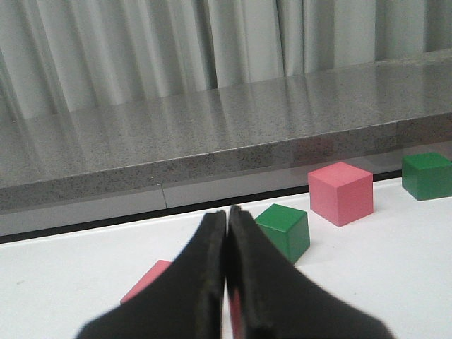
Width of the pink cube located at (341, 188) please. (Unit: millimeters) About 83mm across.
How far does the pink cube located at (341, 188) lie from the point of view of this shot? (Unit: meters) About 0.447m.
